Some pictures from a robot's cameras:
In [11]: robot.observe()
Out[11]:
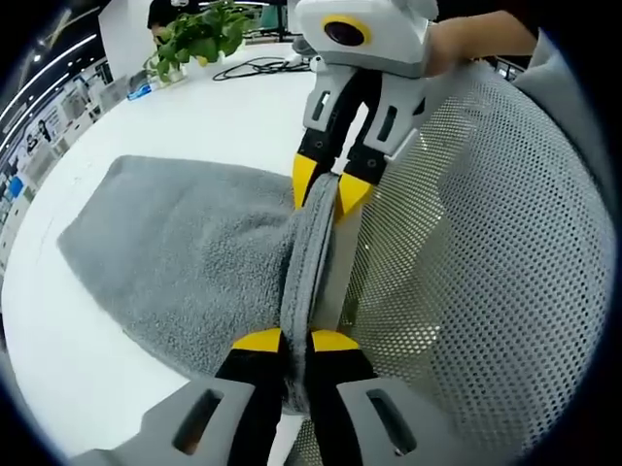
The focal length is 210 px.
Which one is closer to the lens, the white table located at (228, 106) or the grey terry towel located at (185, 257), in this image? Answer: The grey terry towel.
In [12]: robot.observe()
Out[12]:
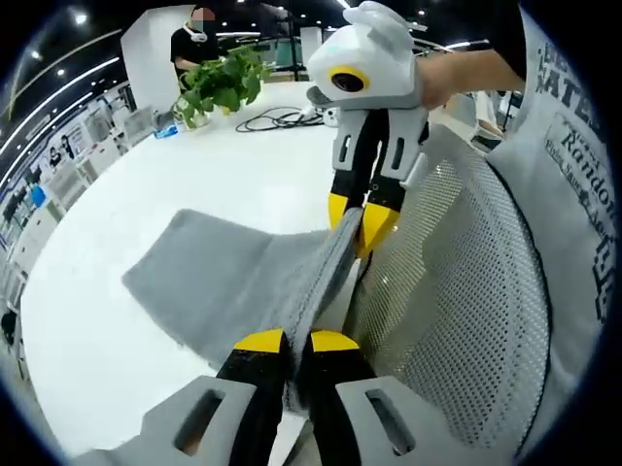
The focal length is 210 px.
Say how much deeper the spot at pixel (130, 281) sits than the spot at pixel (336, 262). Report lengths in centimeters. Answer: 10.5 centimeters.
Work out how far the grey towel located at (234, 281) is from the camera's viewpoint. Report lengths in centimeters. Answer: 24.7 centimeters.
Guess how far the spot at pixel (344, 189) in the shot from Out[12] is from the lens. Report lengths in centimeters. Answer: 17.1 centimeters.
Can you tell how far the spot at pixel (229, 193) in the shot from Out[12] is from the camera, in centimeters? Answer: 36.6 centimeters.
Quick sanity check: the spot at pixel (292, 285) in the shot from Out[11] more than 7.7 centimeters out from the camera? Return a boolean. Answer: True
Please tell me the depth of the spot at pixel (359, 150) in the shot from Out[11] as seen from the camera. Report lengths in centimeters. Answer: 12.4 centimeters.
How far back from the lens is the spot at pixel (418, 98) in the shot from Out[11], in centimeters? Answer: 9.2 centimeters.
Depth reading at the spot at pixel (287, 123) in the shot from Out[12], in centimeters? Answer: 57.8 centimeters.
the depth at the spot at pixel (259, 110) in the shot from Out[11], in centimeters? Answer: 29.0 centimeters.
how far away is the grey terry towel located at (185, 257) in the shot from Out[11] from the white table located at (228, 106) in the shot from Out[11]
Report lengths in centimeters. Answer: 30.1 centimeters.
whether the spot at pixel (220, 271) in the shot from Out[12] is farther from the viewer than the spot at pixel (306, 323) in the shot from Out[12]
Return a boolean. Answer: True
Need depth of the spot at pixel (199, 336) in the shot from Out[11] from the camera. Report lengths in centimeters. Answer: 11.0 centimeters.
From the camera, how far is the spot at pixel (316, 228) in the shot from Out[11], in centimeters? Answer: 12.1 centimeters.
